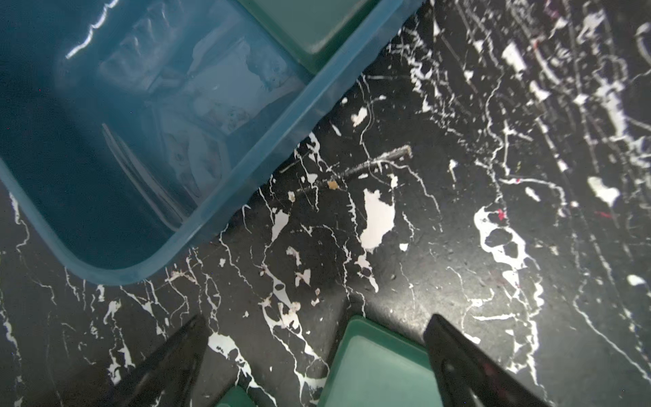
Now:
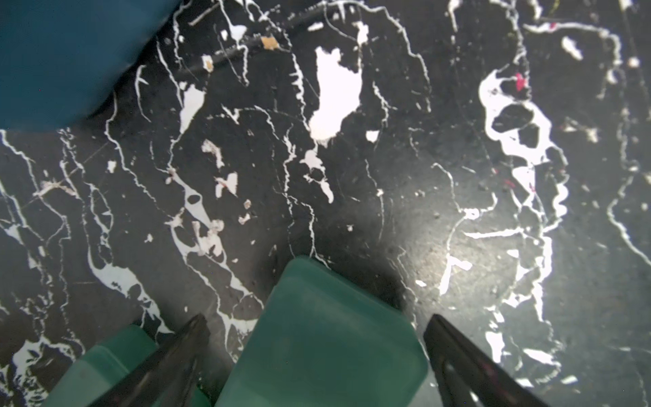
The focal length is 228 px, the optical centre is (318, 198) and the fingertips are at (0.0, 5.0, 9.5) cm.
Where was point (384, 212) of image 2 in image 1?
[414, 300]
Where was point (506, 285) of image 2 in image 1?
[507, 356]
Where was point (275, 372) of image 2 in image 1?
out of view
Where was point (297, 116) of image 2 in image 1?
[352, 232]
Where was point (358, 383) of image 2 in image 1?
out of view
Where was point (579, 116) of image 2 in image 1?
[543, 238]
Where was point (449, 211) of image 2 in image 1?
[460, 300]
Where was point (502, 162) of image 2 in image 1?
[494, 267]
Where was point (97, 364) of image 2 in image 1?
out of view
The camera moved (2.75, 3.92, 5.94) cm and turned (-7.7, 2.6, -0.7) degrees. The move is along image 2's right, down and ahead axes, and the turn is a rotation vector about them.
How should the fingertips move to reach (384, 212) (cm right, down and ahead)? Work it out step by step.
Match in image 1: (414, 300)
Lens distortion: small, but non-square pixels can throw off triangulation
Depth by eye ≈ 11.1 cm
Right of the camera = (x − centre x) × depth ÷ focal length = (384 − 318) × 11.1 ÷ 228 = 3.2 cm
Down from the camera = (y − centre y) × depth ÷ focal length = (212 − 198) × 11.1 ÷ 228 = 0.7 cm
Offset = (right, down, depth) − fingertips = (3.2, 0.7, 11.1) − (0.0, 5.0, 9.5) = (3.2, -4.3, 1.6) cm
Between the fingers? no
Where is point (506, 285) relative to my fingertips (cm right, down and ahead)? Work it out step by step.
Match in image 1: (507, 356)
Lens distortion: small
With the camera's turn undone = (507, 356) rotated by (7.7, -2.6, 0.7) degrees = (475, 312)
Parallax in x = 475 − 506 = -31 px
Pixels from centre = 475 − 318 = 157 px
Depth = (focal length × move right − pixels from centre × move ahead) ÷ parallax = (228 × 2.75 − 157 × 5.94) ÷ (-31) = (627 − 932.58) ÷ (-31) = -305.58 ÷ (-31) = 9.9 cm
Right of the camera ≈ 8.2 cm
Down from the camera ≈ 3.5 cm
Offset = (right, down, depth) − fingertips = (8.2, 3.5, 9.9) − (0.0, 5.0, 9.5) = (8.2, -1.5, 0.4) cm
Between the fingers? no
